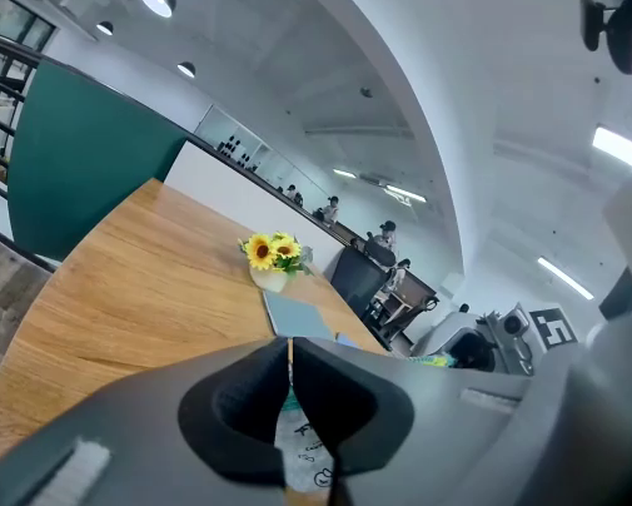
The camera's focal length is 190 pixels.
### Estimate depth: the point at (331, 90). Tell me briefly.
The point at (331, 90) sits about 2.8 m away.

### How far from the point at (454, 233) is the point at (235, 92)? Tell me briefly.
About 5.5 m.

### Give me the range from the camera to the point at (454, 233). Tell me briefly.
I'd estimate 2.5 m.

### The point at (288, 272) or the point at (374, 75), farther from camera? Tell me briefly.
The point at (374, 75) is the more distant one.

